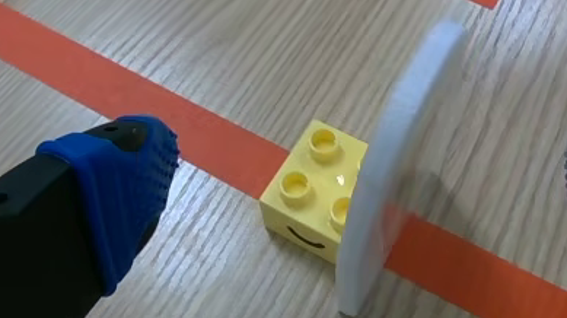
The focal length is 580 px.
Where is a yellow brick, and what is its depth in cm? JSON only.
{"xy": [315, 188], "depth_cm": 16.0}
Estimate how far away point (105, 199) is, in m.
0.10
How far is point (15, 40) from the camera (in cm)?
21.1
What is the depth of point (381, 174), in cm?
10.7
